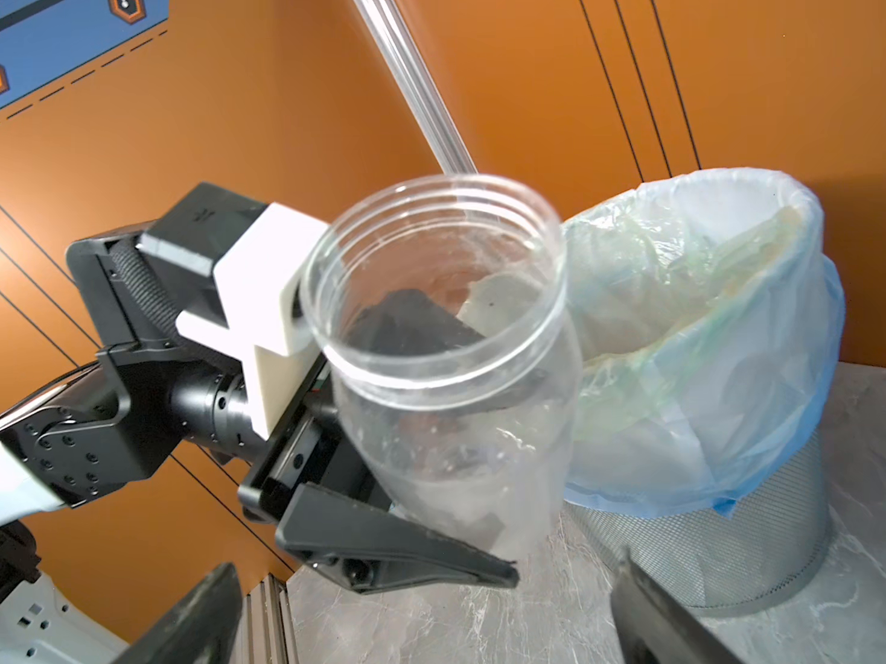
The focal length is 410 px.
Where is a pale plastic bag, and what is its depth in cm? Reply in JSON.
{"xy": [722, 342], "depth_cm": 20.3}
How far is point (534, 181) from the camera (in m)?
0.689
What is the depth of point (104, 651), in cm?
37.1
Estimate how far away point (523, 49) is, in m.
0.551
